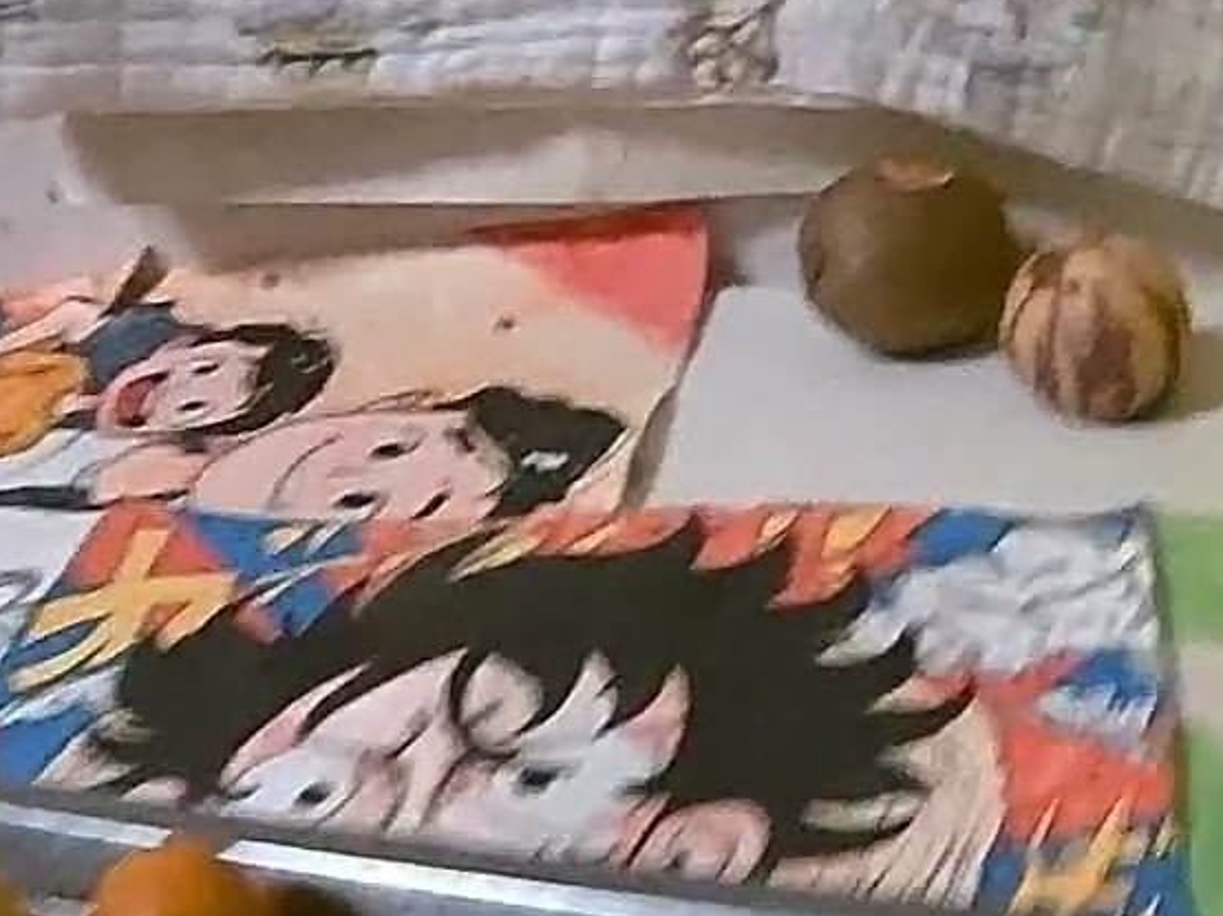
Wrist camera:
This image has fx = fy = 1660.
Test: the similar small brown fruit located at (1100, 314) width greater than 3.4 cm? Answer: yes
Could you figure out which of the similar small brown fruit located at (1100, 314) and the printed cloth located at (500, 374) is farther away? Answer: As for the similar small brown fruit located at (1100, 314) and the printed cloth located at (500, 374), the farther away is the printed cloth.
What's the length of the vector from the similar small brown fruit located at (1100, 314) to the printed cloth located at (500, 374)? Answer: The similar small brown fruit located at (1100, 314) and the printed cloth located at (500, 374) are 18.1 cm apart.
